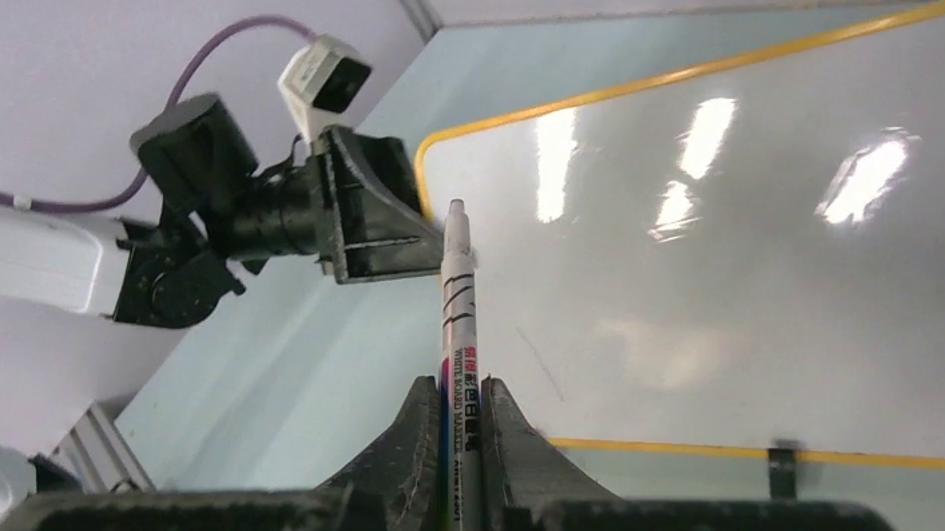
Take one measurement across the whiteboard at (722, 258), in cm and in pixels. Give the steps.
True span ≈ 19.0 cm
Edges: (722, 60), (722, 454)
Span in pixels = 454 − 60 = 394 px
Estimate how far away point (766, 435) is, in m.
0.284
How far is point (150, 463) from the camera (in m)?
0.623
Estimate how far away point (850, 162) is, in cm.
22.3
